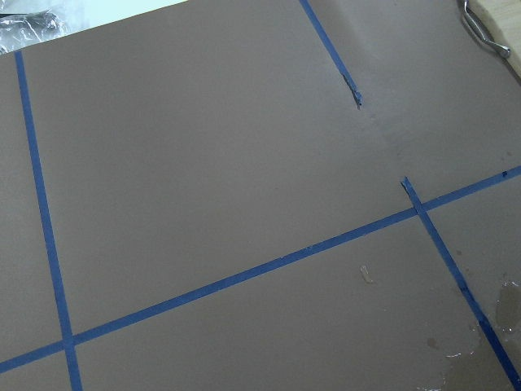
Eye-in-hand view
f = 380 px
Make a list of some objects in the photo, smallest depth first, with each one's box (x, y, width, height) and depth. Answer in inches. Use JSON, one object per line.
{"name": "wooden board", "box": [470, 0, 51, 77], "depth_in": 19.9}
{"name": "metal handle", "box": [463, 0, 47, 59], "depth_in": 20.4}
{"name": "clear plastic bag", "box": [0, 10, 68, 44], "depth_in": 24.5}

